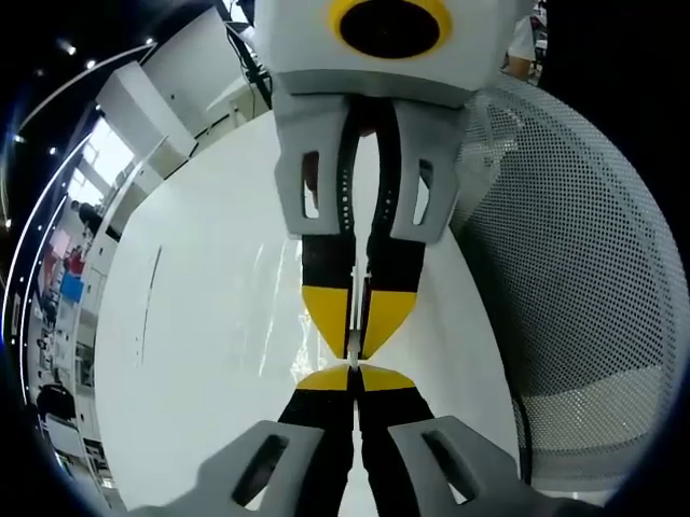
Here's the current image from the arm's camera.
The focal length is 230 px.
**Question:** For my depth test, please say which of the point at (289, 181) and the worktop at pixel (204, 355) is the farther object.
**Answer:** The worktop at pixel (204, 355), by depth.

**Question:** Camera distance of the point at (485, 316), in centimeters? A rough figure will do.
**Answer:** It's about 18cm away.

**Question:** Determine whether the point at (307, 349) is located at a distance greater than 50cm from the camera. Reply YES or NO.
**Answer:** NO

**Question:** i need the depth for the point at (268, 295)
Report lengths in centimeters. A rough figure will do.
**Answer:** I'd estimate 26cm.

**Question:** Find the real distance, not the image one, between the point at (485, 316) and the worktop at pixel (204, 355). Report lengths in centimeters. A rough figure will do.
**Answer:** My estimate is 35cm.

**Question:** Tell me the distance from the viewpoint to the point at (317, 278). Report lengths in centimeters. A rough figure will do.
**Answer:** Depth: 11cm.

